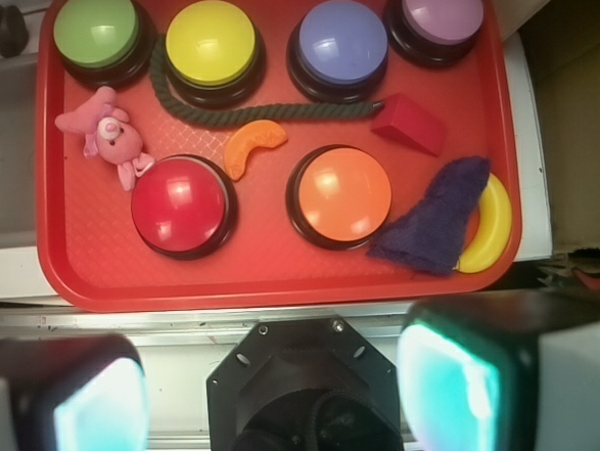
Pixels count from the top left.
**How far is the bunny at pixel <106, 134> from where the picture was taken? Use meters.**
approximately 0.245 meters

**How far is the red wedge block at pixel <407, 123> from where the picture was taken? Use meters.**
approximately 0.281 meters

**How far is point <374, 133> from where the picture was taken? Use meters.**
approximately 0.295 meters

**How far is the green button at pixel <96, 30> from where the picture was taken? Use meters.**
approximately 0.246 meters

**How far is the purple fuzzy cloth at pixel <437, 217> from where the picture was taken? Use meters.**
approximately 0.269 meters

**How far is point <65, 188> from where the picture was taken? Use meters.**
approximately 0.268 meters

